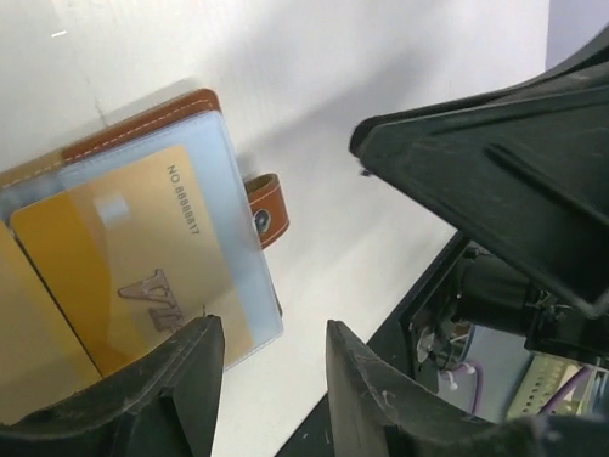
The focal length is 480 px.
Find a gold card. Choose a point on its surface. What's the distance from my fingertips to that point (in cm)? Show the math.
Where the fingertips would meet: at (271, 325), depth ≈ 15.0 cm
Gold card: at (123, 247), depth ≈ 14.6 cm
Forward = object depth − fingertip depth = 14.6 − 15.0 = -0.4 cm
Right of the fingertips ≈ -4.6 cm
Down from the fingertips ≈ -2.4 cm
Total distance = √(forward² + right² + down²) = √((-0.4)² + (-4.6)² + (-2.4)²) = 5.2 cm
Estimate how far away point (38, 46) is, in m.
0.129
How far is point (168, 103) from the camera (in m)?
0.164
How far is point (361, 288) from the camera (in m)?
0.294
